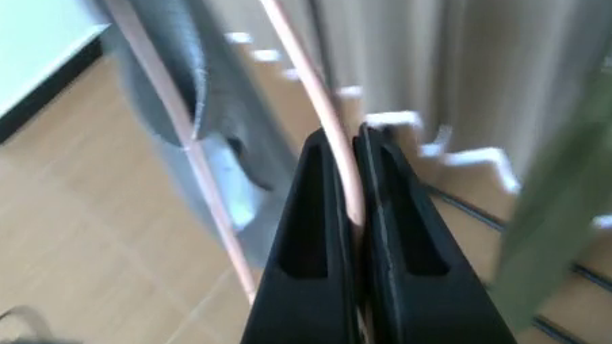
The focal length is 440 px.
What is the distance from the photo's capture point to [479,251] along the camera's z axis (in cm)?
106.2

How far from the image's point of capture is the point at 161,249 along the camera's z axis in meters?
1.384

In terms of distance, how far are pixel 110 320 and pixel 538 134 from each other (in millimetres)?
1273

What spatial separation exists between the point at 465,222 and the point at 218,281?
70.5cm

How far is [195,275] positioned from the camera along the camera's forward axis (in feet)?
4.328

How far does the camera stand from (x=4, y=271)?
1.509 metres

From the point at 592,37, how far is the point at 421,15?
12.02 inches

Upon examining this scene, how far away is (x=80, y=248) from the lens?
1466 millimetres

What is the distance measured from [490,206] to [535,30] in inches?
19.25

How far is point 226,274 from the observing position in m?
1.294

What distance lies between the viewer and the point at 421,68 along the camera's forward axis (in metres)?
1.012

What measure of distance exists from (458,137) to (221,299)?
31.51 inches

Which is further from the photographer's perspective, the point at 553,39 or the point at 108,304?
the point at 108,304

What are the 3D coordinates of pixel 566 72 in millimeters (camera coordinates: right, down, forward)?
(487, -186, 802)

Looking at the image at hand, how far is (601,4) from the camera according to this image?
656mm

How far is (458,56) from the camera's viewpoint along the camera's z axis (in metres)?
0.933

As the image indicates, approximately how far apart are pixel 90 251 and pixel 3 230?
0.403 metres

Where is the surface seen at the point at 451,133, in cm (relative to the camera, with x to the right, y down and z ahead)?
(39.8, -10.5, 119.3)

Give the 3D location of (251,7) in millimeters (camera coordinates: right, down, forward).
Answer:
(-158, -478, 1272)

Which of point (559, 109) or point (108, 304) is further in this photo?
point (108, 304)
